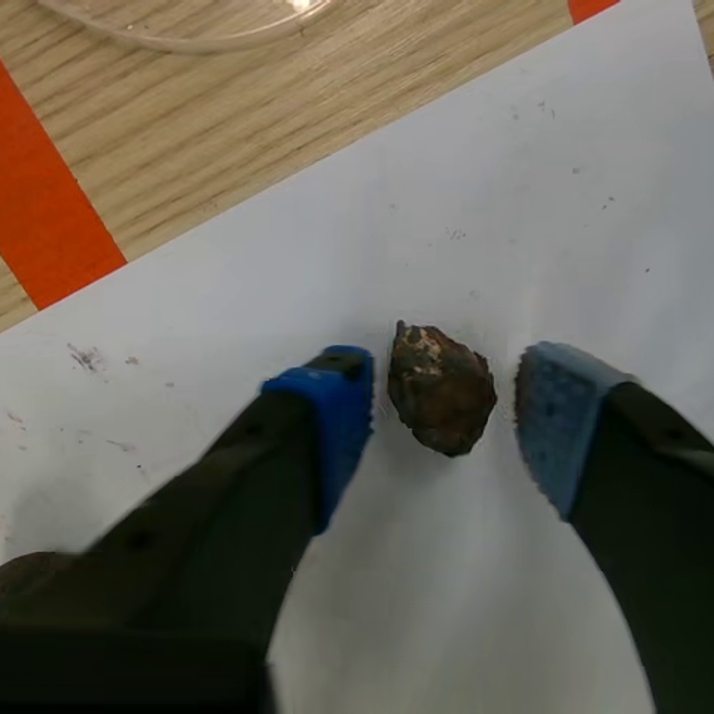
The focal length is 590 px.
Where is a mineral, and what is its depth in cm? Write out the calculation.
Position in the image: (442, 390)
Edge pixels: (388, 369), (490, 412)
Size in pixels = sqrt((490 - 388)**2 + (412 - 369)**2) = 111 px
Real size ~ 2.4 cm
Distance from the camera = focal length * real size / size in pixels = 590 * 2.4 / 111 = 12.8 cm
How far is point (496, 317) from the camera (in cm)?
12.3
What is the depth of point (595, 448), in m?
0.111
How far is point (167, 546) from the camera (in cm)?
7.1
